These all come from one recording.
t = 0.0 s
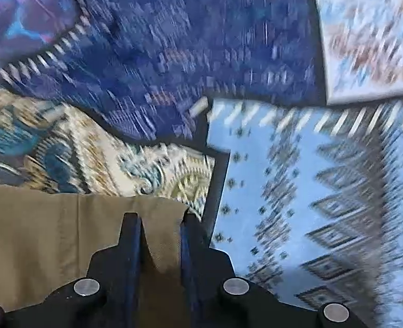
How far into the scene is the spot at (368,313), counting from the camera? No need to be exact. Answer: 117 millimeters.
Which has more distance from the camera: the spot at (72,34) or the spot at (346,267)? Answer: The spot at (72,34).
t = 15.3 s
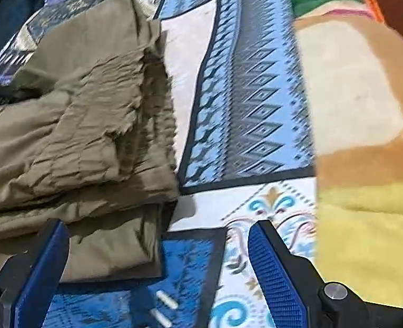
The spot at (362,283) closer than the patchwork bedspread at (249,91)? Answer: Yep.
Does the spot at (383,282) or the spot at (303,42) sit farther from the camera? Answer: The spot at (303,42).
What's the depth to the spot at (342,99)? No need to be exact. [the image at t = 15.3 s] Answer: 186 millimeters.
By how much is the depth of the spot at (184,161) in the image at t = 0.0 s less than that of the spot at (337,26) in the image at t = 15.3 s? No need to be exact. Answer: 44 millimeters.
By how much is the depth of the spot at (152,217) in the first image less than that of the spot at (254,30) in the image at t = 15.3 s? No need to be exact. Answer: 126 millimeters.
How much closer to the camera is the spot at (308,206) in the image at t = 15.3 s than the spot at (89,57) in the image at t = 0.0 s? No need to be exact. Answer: 58 millimeters.
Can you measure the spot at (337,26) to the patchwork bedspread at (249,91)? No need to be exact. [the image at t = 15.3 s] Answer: 88 millimeters.
